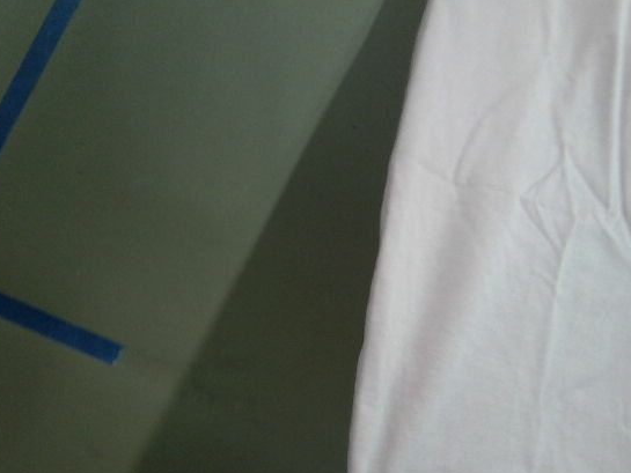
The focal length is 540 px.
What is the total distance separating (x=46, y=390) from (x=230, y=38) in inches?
7.16

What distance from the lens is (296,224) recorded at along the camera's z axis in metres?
0.254

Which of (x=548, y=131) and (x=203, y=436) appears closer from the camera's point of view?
(x=203, y=436)

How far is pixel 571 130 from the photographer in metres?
0.266

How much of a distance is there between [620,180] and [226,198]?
7.58 inches

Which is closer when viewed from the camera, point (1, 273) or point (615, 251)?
point (1, 273)

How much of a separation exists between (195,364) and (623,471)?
21.2 cm

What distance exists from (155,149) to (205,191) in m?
0.030

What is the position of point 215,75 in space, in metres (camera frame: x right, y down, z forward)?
(-0.047, -0.076, 0.255)

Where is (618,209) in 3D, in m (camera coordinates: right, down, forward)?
(0.148, -0.013, 0.263)

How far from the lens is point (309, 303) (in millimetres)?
252

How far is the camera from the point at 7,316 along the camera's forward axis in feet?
0.786

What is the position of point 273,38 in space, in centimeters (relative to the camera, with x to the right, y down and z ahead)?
(-2.0, -9.5, 25.8)

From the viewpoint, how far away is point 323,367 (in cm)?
25.1

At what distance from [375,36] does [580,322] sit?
171mm

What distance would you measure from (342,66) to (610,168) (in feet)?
0.464

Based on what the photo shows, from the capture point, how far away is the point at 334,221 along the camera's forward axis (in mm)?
255

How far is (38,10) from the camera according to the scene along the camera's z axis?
0.249 meters

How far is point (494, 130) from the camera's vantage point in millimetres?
262

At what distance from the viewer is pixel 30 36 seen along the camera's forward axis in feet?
0.813
